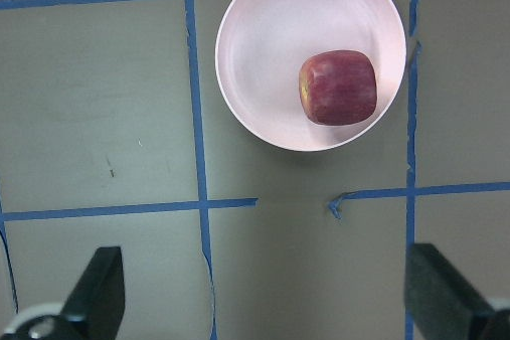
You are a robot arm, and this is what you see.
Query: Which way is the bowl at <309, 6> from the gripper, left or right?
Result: right
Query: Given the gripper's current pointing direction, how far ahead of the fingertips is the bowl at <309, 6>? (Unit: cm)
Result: 36.8
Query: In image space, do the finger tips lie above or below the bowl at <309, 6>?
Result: below
